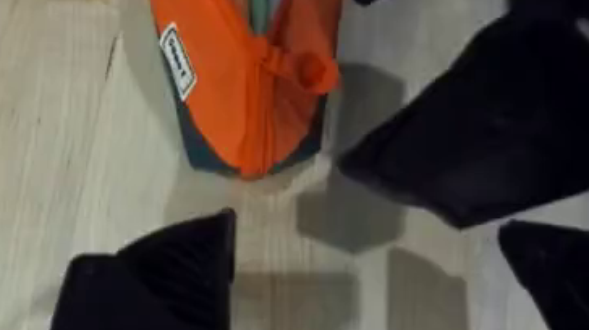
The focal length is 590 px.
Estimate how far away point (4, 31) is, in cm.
36.3
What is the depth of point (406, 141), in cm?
20.8
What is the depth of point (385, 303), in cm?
32.9
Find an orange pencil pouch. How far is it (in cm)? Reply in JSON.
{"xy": [253, 80], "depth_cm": 26.9}
